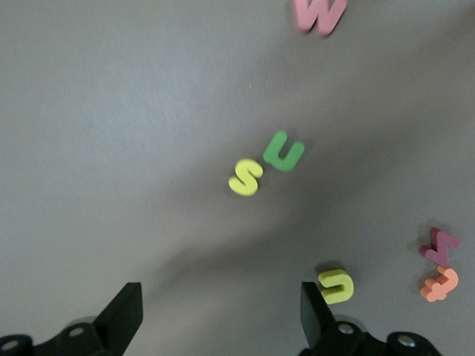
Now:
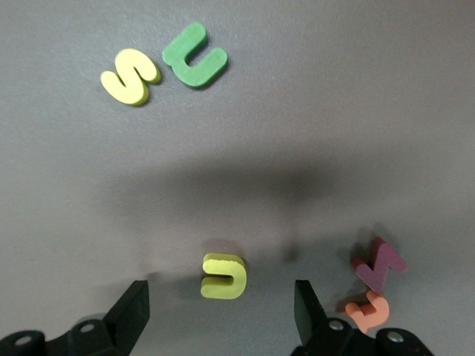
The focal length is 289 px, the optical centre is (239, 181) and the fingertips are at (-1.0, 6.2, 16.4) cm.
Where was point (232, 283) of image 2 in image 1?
[343, 289]
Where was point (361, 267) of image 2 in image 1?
[428, 251]
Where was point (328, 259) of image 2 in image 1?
[401, 252]
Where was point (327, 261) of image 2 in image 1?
[401, 253]
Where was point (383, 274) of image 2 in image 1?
[445, 252]
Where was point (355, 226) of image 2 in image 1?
[414, 224]
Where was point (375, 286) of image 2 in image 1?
[442, 262]
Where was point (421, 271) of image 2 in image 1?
[471, 241]
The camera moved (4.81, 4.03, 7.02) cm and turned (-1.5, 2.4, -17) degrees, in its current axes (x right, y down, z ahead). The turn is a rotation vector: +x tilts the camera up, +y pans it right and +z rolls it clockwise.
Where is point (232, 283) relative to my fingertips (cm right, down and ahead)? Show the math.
Match in image 1: (343, 289)
Lens distortion: small
Without the rotation = (343, 289) rotated by (1.5, -2.4, 17) degrees = (295, 303)
Disparity in x = 295 - 232 = 63 px
Pixels from centre = 295 - 239 = 56 px
Depth = (focal length * move right - pixels from centre * move ahead) / disparity = (289 * 4.81 - 56 * 7.02) / 63 = (1390.09 - 393.12) / 63 = 996.97 / 63 = 15.8 cm
Right of the camera = (x - centre x) * depth / focal length = (232 - 239) * 15.8 / 289 = -0.4 cm
Down from the camera = (y - centre y) * depth / focal length = (283 - 181) * 15.8 / 289 = 5.6 cm
Offset = (right, down, depth) - fingertips = (-0.4, 5.6, 15.8) - (-1.0, 6.2, 16.4) = (0.6, -0.6, -0.6) cm
Is that point where the fingertips would close? yes
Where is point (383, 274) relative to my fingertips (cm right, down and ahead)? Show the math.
Match in image 1: (445, 252)
Lens distortion: small
Without the rotation = (445, 252) rotated by (1.5, -2.4, 17) degrees = (399, 296)
Disparity in y = 296 - 274 = 22 px
Pixels from centre = 296 - 181 = 115 px
Depth = (focal length * move down - pixels from centre * move ahead) / disparity = (289 * 4.03 - 115 * 7.02) / 22 = (1164.67 - 807.3) / 22 = 357.37 / 22 = 16.2 cm
Right of the camera = (x - centre x) * depth / focal length = (383 - 239) * 16.2 / 289 = 8.1 cm
Down from the camera = (y - centre y) * depth / focal length = (274 - 181) * 16.2 / 289 = 5.2 cm
Offset = (right, down, depth) - fingertips = (8.1, 5.2, 16.2) - (-1.0, 6.2, 16.4) = (9.1, -1.0, -0.2) cm
Is that point where the fingertips would close? no
